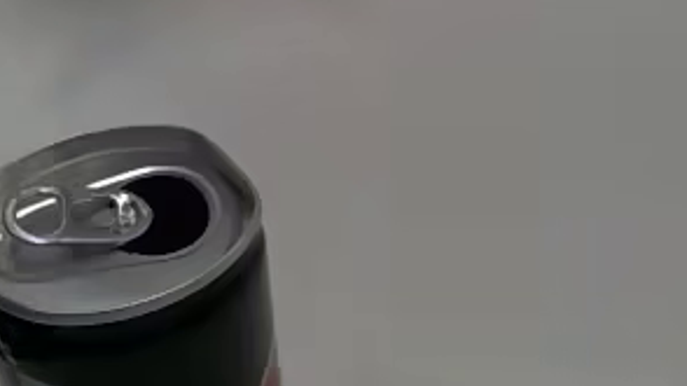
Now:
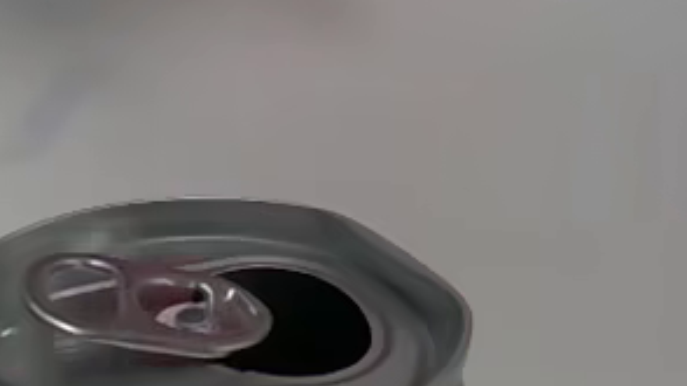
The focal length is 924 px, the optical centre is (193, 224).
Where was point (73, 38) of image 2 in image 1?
[100, 0]
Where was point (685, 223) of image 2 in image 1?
[591, 151]
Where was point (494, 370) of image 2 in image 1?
[421, 257]
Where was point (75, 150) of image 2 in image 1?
[101, 93]
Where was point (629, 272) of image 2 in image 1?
[539, 188]
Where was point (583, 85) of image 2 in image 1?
[529, 41]
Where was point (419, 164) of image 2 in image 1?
[383, 105]
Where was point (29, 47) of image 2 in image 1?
[62, 8]
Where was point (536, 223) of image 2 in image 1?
[471, 151]
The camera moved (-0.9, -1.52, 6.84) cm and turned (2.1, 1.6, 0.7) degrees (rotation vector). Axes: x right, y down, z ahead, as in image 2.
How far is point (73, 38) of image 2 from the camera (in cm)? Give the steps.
Same point in image 1: (100, 0)
Lens distortion: small
Corrected for the turn = (100, 0) rotated by (-2.1, -1.6, -0.7) degrees = (72, 36)
Disparity in y = 36 − 38 = -2 px, too small to triangulate
Estimated depth ≈ 41.1 cm
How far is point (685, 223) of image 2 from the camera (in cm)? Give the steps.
Same point in image 1: (591, 151)
Lens distortion: small
Corrected for the turn = (591, 151) rotated by (-2.1, -1.6, -0.7) degrees = (559, 181)
Disparity in x = 559 − 685 = -126 px
Pixels from centre = 559 − 193 = 366 px
Depth = (focal length × move right − pixels from centre × move ahead) ÷ disparity = (924 × (-0.9) − 366 × 6.84) ÷ (-126) = (-831.6 − 2503.44) ÷ (-126) = -3335.04 ÷ (-126) = 26.5 cm
